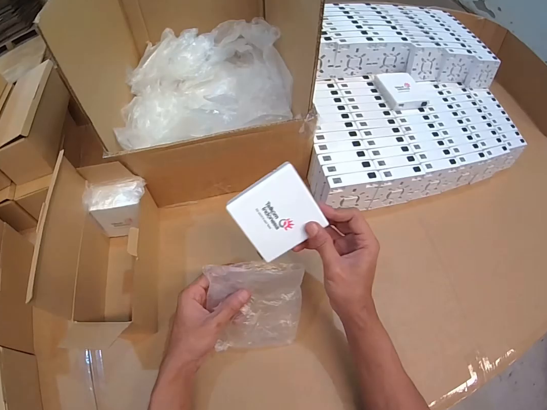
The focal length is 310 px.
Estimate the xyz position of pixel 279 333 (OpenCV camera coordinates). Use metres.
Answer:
(0.010, 0.169, 0.390)

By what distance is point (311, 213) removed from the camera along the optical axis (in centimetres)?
34.8

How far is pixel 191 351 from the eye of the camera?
0.328 meters

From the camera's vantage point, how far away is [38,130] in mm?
389

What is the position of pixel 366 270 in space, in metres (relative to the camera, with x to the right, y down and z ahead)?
(0.107, 0.073, 0.340)

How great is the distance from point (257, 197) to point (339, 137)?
0.732 feet

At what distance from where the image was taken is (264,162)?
0.468 m

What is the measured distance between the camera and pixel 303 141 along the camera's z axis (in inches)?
17.91

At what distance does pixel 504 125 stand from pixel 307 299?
1.928 feet

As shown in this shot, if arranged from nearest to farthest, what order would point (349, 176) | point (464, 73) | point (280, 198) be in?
point (280, 198)
point (349, 176)
point (464, 73)

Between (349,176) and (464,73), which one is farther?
(464,73)

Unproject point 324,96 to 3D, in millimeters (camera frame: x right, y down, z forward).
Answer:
(96, -198, 546)

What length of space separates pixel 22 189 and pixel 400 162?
639mm

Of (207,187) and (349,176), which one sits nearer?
(349,176)

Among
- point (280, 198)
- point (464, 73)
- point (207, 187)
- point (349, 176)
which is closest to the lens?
point (280, 198)

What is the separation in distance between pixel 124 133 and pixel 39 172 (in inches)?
6.77

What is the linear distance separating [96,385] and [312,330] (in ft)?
1.096

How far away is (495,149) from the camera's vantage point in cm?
51.4

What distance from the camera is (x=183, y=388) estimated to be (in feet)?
1.052

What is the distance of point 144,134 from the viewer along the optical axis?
1.449 feet

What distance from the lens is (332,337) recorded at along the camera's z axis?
423 millimetres

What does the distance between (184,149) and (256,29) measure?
0.298 metres

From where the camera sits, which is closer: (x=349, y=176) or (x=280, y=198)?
(x=280, y=198)
